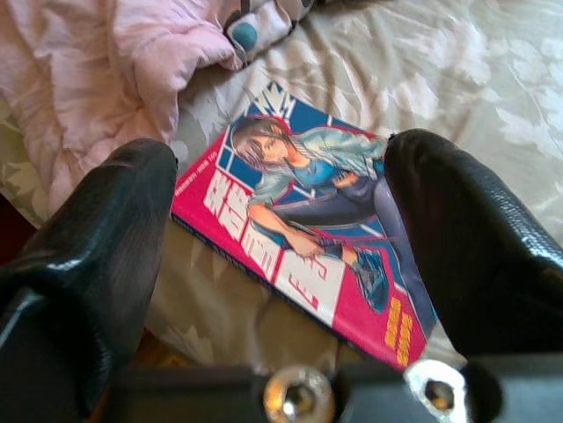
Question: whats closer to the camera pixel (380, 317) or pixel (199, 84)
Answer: pixel (380, 317)

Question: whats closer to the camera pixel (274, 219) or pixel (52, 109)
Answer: pixel (274, 219)

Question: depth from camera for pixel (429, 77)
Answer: approx. 33.9 cm

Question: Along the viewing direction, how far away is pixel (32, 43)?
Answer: approx. 33.8 cm

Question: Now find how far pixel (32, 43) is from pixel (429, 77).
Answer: approx. 38.9 cm

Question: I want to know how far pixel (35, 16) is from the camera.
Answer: approx. 34.0 cm

